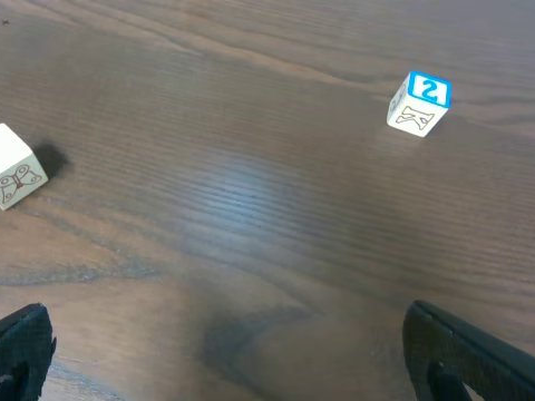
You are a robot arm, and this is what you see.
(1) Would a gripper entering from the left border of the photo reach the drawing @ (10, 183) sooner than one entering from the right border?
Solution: yes
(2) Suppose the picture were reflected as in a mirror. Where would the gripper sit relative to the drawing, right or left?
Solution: left
